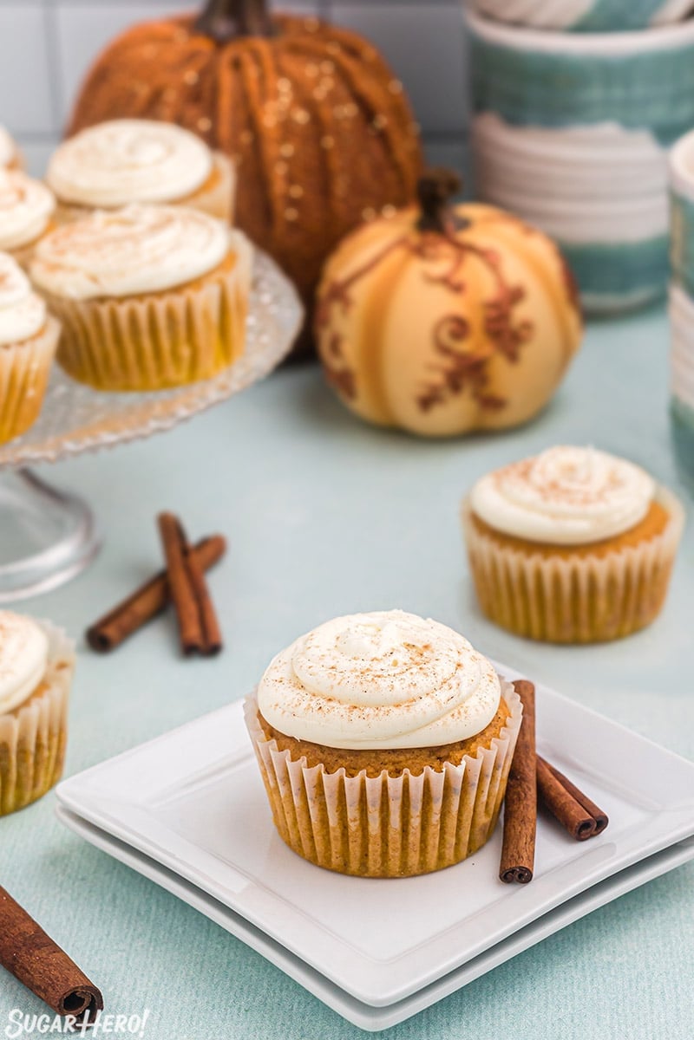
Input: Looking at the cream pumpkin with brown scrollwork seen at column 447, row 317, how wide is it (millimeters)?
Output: 99 millimetres
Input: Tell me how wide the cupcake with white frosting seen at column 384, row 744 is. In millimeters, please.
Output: 70 millimetres
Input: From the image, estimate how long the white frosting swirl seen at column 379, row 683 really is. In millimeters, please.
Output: 62 millimetres
